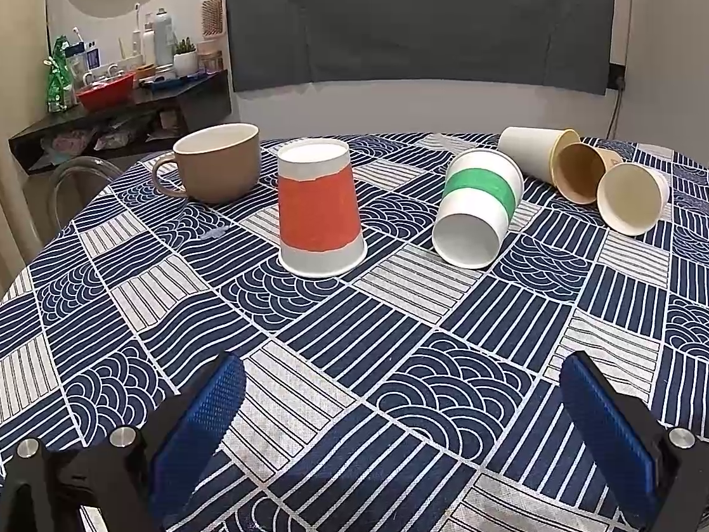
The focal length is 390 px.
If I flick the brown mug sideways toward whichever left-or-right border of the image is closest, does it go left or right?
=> left
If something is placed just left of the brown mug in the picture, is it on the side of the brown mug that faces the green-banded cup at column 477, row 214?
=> no
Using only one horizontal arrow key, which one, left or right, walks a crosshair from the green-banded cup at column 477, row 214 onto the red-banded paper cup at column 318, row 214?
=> left
